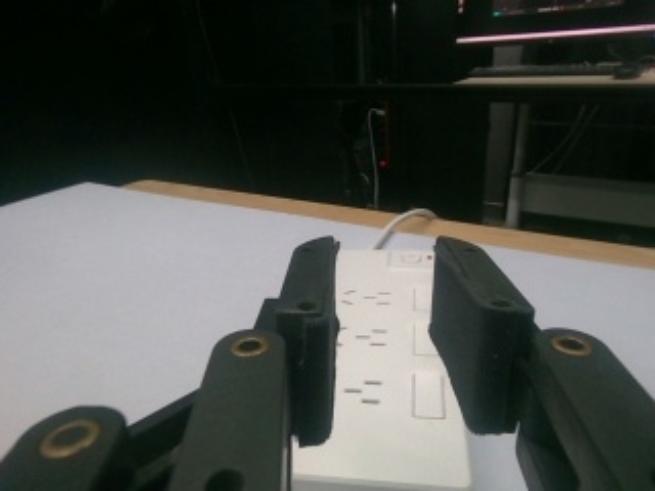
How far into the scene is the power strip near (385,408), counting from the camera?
0.20 metres.

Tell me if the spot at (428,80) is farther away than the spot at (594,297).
yes

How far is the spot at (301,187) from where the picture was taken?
It's 1.83 metres away.

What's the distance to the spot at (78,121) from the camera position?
1.30 metres or so.

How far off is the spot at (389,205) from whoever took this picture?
It's roughly 2.33 metres from the lens.

